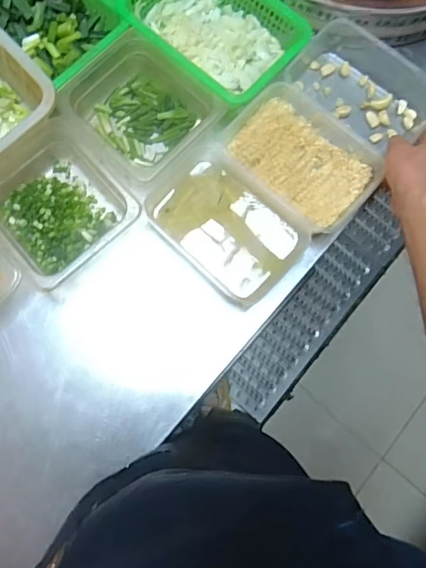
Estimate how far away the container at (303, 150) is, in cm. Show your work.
Opposite edges: (251, 104), (356, 207)
Real size ≈ 18.5 cm
Size in pixels = √((356 − 251)² + (207 − 104)²) = 147 px
Focal length ≈ 480 px
Distance from the camera = focal length × real size ÷ size in pixels = 480 × 18.5 ÷ 147 = 60.4 cm
